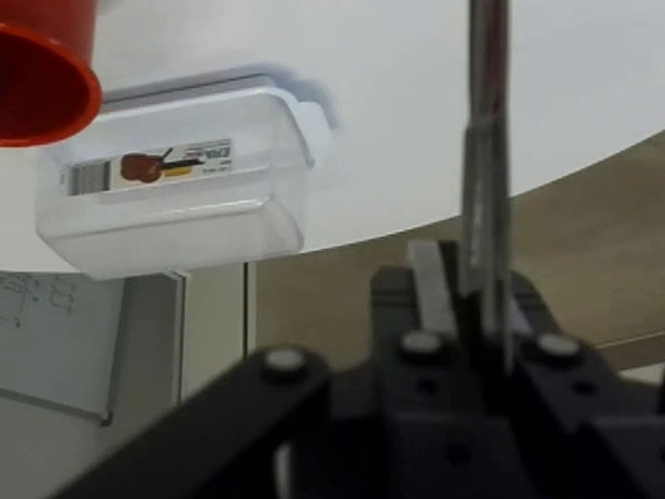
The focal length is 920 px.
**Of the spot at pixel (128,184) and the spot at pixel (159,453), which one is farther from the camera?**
The spot at pixel (128,184)

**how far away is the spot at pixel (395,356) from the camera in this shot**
Around 0.13 m

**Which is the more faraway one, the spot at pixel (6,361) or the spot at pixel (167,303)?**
The spot at pixel (167,303)

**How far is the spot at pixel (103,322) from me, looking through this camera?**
Around 1.84 m

